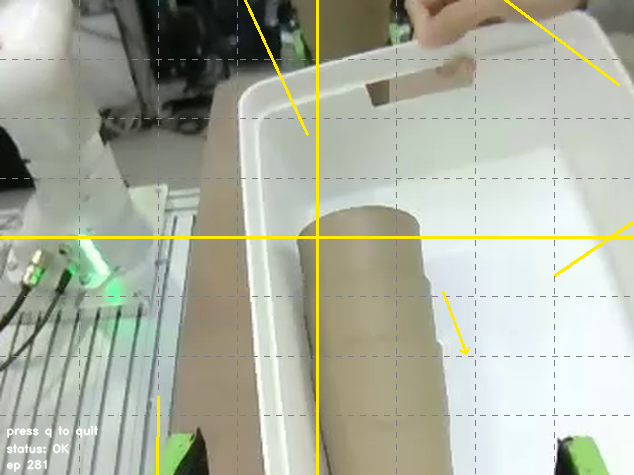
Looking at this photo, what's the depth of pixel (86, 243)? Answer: It's roughly 829 mm from the lens.
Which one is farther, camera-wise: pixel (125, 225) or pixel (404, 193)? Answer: Pixel (125, 225) is the farther one.
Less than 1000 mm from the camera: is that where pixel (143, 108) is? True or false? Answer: false
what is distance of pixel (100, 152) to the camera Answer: It's 786 mm away.
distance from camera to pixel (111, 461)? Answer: It's about 687 mm away.
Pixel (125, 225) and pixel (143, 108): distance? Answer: My estimate is 1693 mm.
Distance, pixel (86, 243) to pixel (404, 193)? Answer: It comes to 504 mm.
